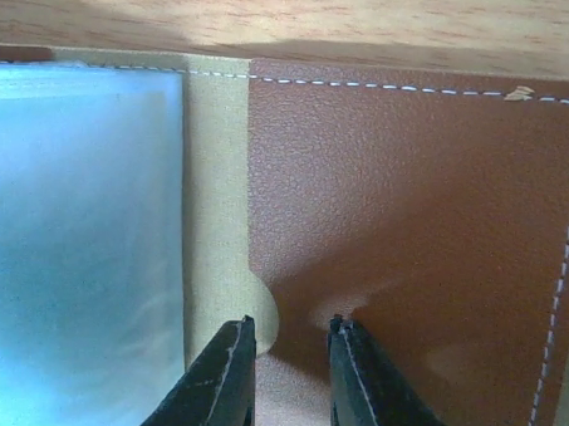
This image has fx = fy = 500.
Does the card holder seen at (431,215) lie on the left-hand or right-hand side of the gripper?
Confirmed: right.
